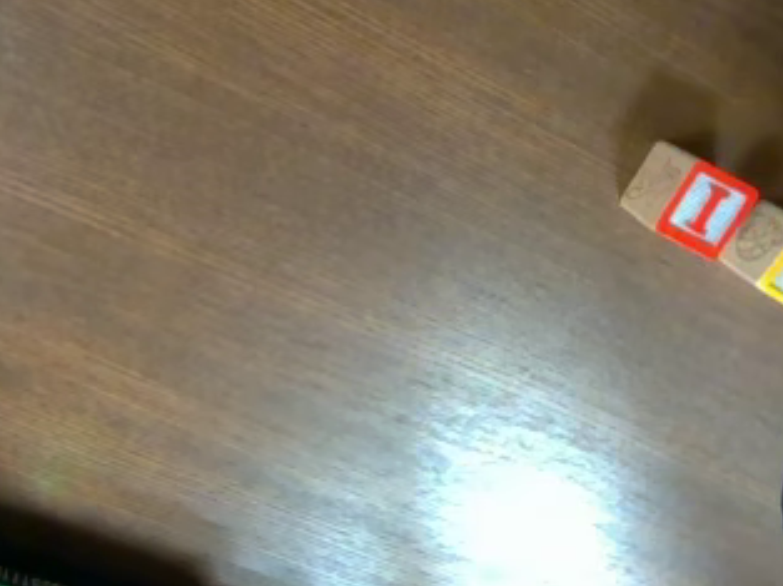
(1) The wooden block @ [689, 198] less wide than 2 cm? Return a boolean.
Solution: False
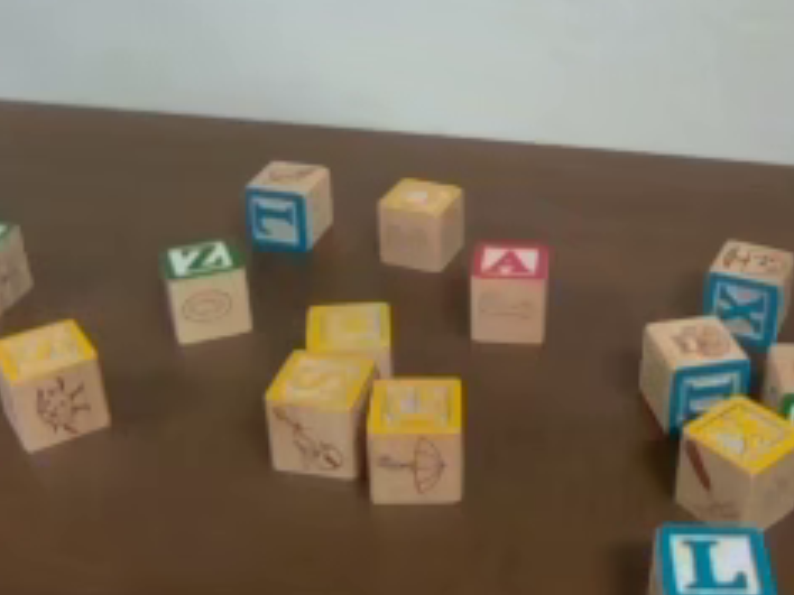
(2) The wood block @ [418, 445] less wide than 5 cm? Return a boolean.
Solution: True
